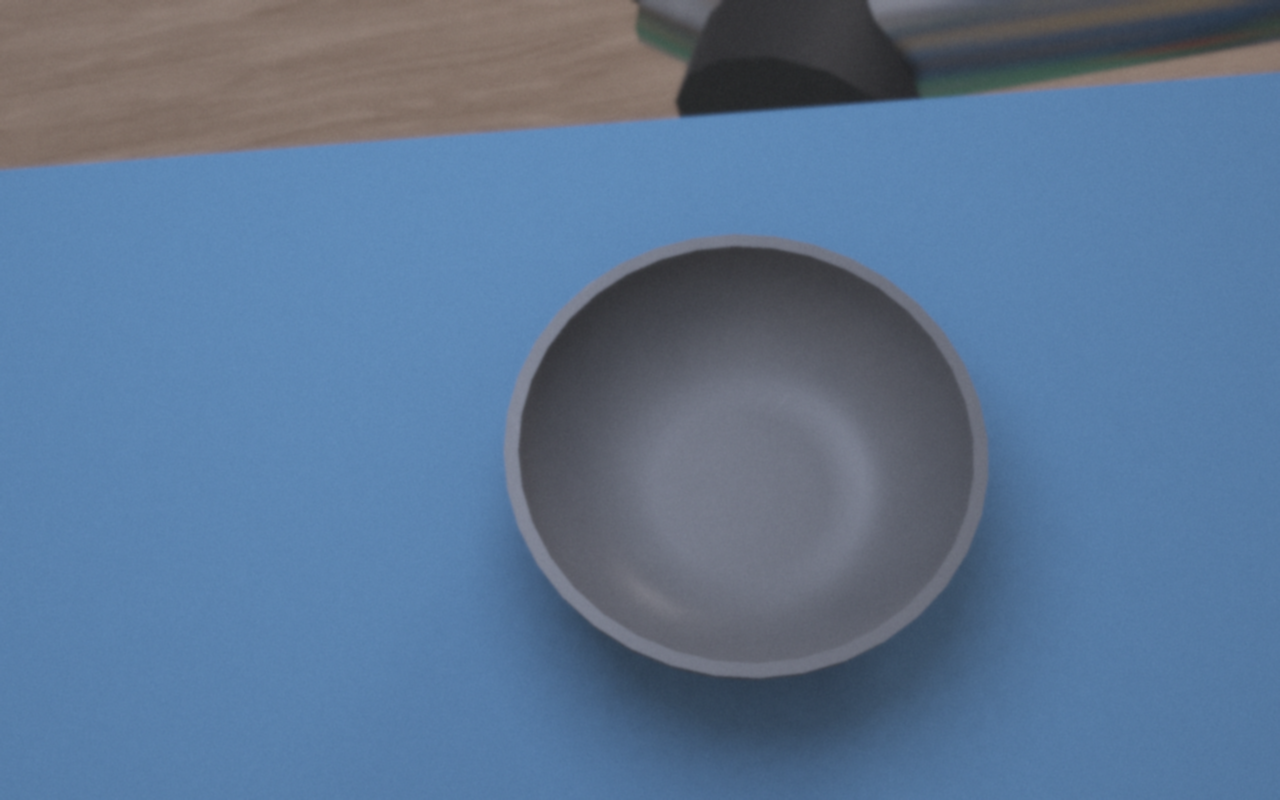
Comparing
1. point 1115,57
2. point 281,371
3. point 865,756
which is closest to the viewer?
point 865,756

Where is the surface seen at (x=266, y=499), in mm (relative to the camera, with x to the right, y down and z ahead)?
(-83, 22, 445)

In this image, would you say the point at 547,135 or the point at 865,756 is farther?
the point at 547,135

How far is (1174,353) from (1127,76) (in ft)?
5.131

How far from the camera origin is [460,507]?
0.444m

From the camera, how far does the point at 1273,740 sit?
42.2cm

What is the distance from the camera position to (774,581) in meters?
0.433

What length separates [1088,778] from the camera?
419 mm

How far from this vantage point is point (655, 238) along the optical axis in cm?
47.4

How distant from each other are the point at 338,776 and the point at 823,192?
7.02 inches

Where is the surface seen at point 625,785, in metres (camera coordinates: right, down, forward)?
(-0.003, 0.081, 0.418)

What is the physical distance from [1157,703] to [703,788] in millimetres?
99

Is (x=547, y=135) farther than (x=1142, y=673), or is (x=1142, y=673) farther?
(x=547, y=135)

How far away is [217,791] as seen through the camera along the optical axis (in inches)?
16.42

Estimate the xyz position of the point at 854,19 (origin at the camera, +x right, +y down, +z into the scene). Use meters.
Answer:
(0.085, -0.151, 0.793)

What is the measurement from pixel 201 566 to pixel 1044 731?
0.609ft

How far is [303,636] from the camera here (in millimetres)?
432

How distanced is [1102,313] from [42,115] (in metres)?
1.638

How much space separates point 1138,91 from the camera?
1.615 ft

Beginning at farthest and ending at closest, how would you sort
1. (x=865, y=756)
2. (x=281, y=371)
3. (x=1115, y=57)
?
(x=1115, y=57)
(x=281, y=371)
(x=865, y=756)

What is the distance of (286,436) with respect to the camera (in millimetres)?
452

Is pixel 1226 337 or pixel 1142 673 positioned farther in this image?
pixel 1226 337

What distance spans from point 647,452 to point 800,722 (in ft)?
0.226
